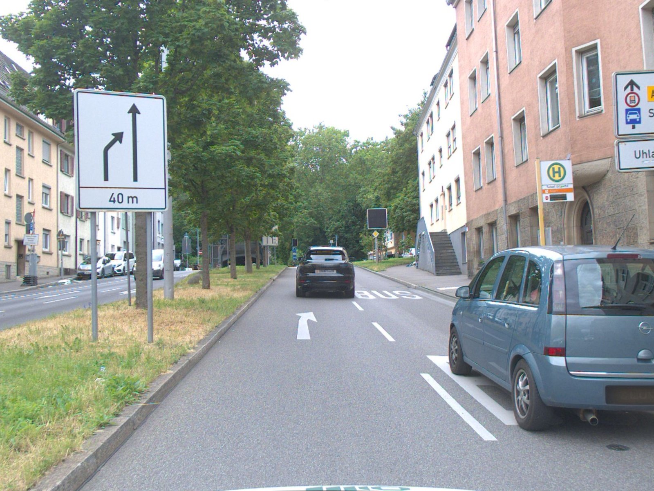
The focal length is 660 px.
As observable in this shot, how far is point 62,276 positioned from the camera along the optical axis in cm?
4486

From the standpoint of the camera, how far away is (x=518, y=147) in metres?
21.7

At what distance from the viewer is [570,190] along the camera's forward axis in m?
15.1

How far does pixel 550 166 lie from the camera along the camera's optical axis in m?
15.2

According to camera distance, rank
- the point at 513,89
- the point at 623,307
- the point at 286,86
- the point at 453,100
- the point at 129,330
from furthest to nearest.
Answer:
the point at 453,100, the point at 513,89, the point at 286,86, the point at 129,330, the point at 623,307

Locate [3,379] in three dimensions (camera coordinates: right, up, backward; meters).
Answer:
(-3.21, -1.27, -6.56)

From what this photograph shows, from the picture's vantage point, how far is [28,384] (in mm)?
6276

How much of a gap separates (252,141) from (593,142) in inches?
426

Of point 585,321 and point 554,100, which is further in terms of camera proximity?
point 554,100

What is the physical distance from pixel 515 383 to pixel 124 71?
9.31 metres

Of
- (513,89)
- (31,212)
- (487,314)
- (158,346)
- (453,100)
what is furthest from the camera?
(31,212)

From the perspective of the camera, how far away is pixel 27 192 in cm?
4296

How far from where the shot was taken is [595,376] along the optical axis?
16.2ft

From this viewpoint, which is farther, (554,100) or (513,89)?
(513,89)

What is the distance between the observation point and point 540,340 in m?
5.61

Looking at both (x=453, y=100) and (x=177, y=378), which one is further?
(x=453, y=100)

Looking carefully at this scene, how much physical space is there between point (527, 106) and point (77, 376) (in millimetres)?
17051

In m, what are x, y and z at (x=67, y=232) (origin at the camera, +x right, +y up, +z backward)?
(-19.72, 0.95, -50.03)

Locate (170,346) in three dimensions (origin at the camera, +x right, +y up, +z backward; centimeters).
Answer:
(-215, -132, -905)

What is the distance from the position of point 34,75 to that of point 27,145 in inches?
1333

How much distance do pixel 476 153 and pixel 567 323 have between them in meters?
22.4

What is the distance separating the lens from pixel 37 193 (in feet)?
146

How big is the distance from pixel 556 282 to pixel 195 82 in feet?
34.7
